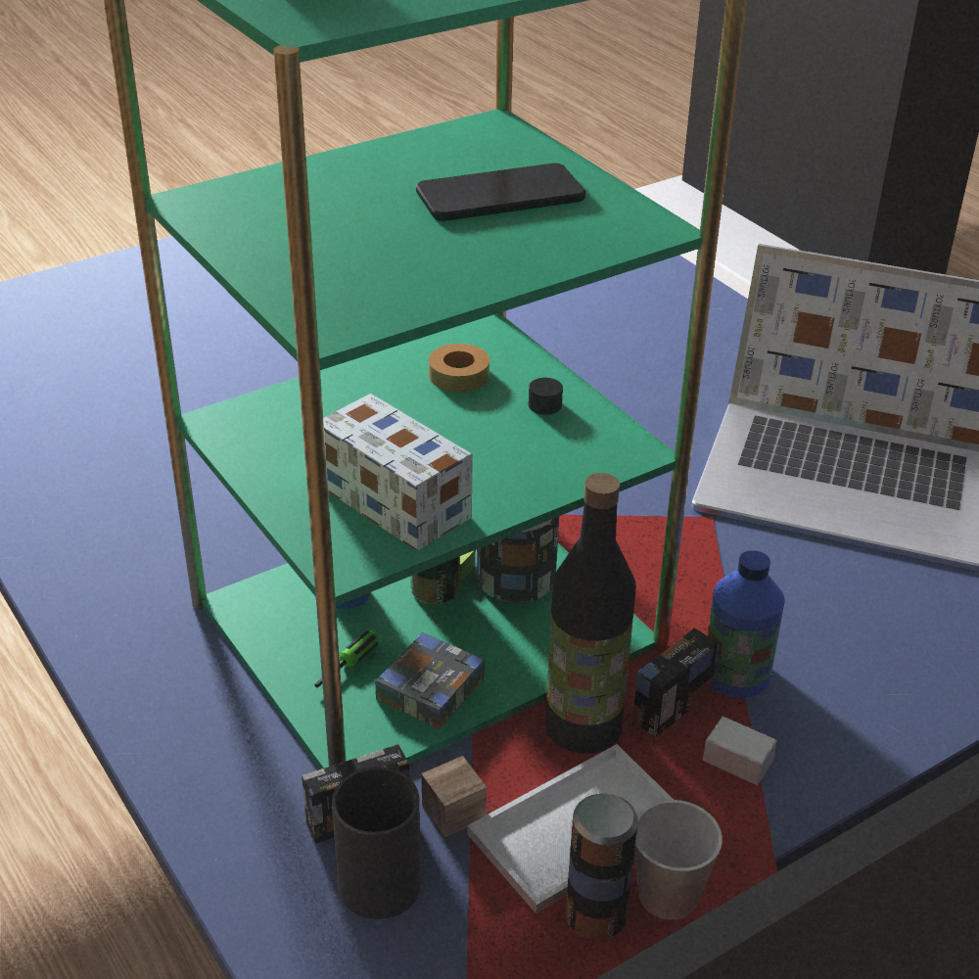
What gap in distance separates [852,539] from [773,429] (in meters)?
0.220

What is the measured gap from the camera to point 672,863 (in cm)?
129.4

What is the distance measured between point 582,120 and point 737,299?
8.048 ft

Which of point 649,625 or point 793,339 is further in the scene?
point 793,339

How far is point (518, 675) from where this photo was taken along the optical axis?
148.1 centimetres

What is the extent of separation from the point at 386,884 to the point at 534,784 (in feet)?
0.671

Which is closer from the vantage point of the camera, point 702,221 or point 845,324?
point 702,221

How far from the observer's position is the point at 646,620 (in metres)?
1.564

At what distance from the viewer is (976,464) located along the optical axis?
1780 mm

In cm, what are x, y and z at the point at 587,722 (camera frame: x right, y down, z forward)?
(9.4, 22.2, 138.5)

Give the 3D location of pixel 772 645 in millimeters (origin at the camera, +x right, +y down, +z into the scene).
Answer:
(282, 155, 1447)

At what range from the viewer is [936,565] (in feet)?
5.399

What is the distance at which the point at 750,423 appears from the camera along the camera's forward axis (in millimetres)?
1843

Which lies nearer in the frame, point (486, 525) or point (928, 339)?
point (486, 525)

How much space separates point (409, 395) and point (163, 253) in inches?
34.84

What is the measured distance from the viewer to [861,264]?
5.850ft

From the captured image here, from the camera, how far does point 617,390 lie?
6.300 ft
